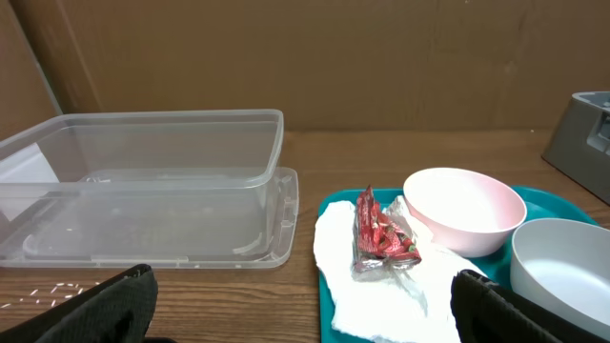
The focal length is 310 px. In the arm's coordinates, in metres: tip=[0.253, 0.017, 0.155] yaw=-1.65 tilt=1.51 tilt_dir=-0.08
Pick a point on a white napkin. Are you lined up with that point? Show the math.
White napkin: pixel (382, 312)
Going straight down, the gripper lands: below the image
Offset right in the image ≈ 0.061 m
Offset up in the image ≈ 0.095 m
Image right, in the arm's axes = (cos(yaw), sin(yaw)) = (cos(-1.65), sin(-1.65)) = (-0.079, -0.997)
Image up, in the arm's axes = (-sin(yaw), cos(yaw)) = (0.997, -0.079)
Move = offset right · image right + offset up · image up = 0.061 · (-0.079, -0.997) + 0.095 · (0.997, -0.079) = (0.090, -0.068) m
New position = tip + move = (0.253, 0.017) + (0.090, -0.068) = (0.343, -0.051) m
Length of the move = √(0.090² + (-0.068)²) = 0.113 m
Lined up (within 0.02 m)? 0.113 ≥ 0.02, so no
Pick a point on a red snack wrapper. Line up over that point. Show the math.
Red snack wrapper: pixel (384, 247)
Going straight down, the gripper lands: below the image
Offset right in the image ≈ 0.075 m
Offset up in the image ≈ 0.159 m
Image right, in the arm's axes = (cos(yaw), sin(yaw)) = (cos(-1.65), sin(-1.65)) = (-0.079, -0.997)
Image up, in the arm's axes = (-sin(yaw), cos(yaw)) = (0.997, -0.079)
Move = offset right · image right + offset up · image up = 0.075 · (-0.079, -0.997) + 0.159 · (0.997, -0.079) = (0.153, -0.087) m
New position = tip + move = (0.253, 0.017) + (0.153, -0.087) = (0.406, -0.070) m
Length of the move = √(0.153² + (-0.087)²) = 0.176 m
Already lined up (within 0.02 m)? 0.176 ≥ 0.02, so no
